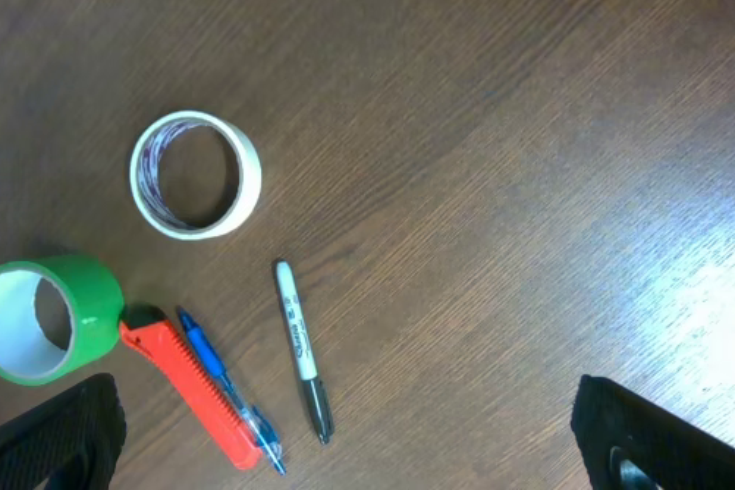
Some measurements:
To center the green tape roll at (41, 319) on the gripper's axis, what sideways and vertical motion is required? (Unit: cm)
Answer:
left 25.7 cm / down 16.1 cm
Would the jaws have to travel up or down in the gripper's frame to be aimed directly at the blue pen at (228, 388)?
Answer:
down
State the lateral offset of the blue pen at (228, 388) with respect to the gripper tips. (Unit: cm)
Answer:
left 9.5 cm
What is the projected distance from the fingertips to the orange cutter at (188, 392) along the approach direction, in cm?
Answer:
20.1 cm
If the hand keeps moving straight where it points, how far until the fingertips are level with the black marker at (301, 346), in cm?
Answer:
20.4 cm
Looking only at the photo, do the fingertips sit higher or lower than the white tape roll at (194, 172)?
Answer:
lower
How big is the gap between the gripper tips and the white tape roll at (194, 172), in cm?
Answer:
30.1 cm
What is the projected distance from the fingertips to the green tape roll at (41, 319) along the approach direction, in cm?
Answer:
24.8 cm
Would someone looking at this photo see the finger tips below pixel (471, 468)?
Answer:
no
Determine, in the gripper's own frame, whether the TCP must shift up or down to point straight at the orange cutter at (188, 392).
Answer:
down
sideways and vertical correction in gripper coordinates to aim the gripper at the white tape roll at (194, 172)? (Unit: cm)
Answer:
left 12.2 cm / down 4.3 cm
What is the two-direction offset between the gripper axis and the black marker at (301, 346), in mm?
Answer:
left 38 mm / down 152 mm
